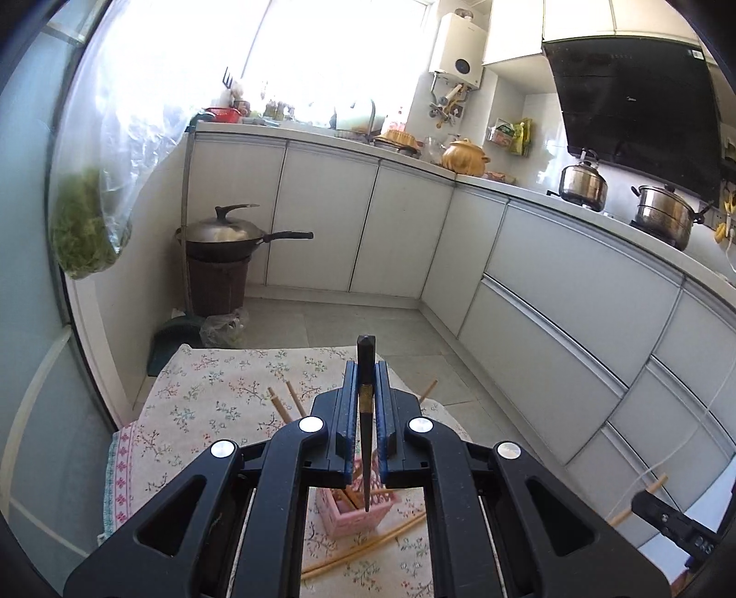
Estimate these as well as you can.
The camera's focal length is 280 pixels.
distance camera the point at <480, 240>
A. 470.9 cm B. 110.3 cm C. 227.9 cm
B.
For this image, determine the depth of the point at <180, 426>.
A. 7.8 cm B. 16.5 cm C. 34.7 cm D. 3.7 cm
C.
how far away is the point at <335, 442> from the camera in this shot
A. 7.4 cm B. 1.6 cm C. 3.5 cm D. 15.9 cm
A.
